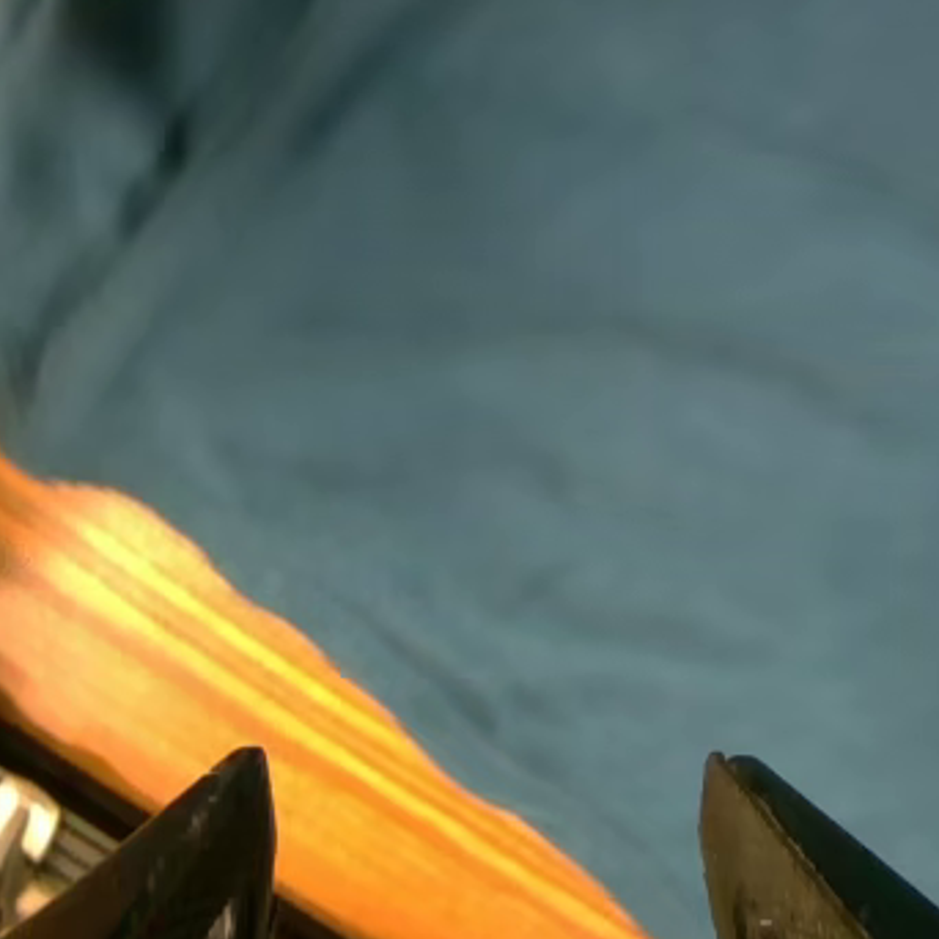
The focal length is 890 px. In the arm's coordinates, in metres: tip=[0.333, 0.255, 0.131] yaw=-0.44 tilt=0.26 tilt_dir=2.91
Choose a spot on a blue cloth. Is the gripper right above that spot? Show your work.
Blue cloth: pixel (731, 350)
Spot straight below the gripper: (659, 350)
Gap right in the picture ≈ 0.017 m
Gap up in the picture ≈ 0.002 m
Picture right, in the arm's axes = (cos(yaw), sin(yaw)) = (cos(-0.44), sin(-0.44)) = (0.905, -0.426)
Picture up, in the arm's axes = (-sin(yaw), cos(yaw)) = (0.426, 0.905)
Move = gap right × picture right + gap up × picture up = 0.017 × (0.905, -0.426) + 0.002 × (0.426, 0.905) = (0.016, -0.005) m
Target = tip + move = (0.333, 0.255) + (0.016, -0.005) = (0.349, 0.250) m
Length of the move = √(0.016² + (-0.005)²) = 0.017 m
Lined up (within 0.02 m)? 0.017 < 0.02, so yes
